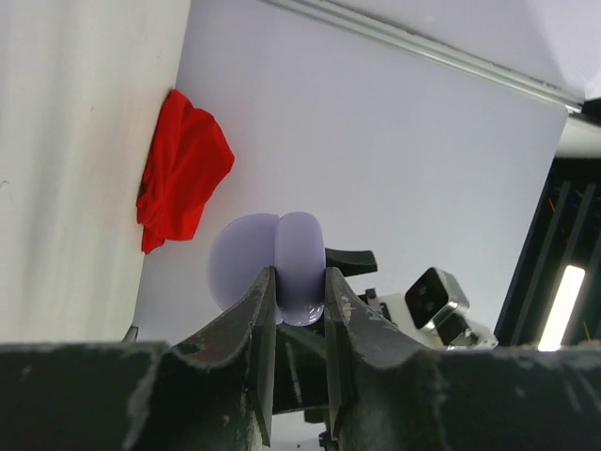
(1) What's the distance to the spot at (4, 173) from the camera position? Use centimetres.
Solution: 18.7 centimetres
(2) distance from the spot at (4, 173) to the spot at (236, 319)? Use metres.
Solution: 0.177 metres
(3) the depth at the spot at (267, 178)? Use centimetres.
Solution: 78.1 centimetres
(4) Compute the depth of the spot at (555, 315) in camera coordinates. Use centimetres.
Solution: 194.9 centimetres
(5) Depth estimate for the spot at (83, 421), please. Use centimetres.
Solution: 3.0 centimetres
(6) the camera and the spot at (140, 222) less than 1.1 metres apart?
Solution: Yes
